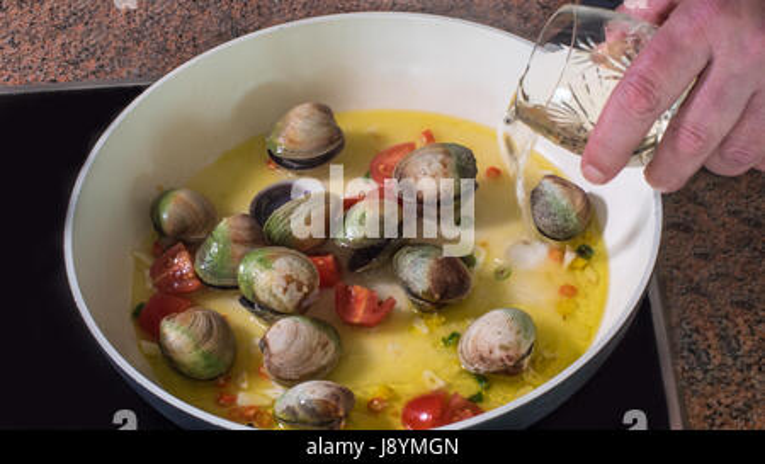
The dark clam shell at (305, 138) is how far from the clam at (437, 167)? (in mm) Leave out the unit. 73
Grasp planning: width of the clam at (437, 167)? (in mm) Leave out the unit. 41
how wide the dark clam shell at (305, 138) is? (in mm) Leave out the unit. 38
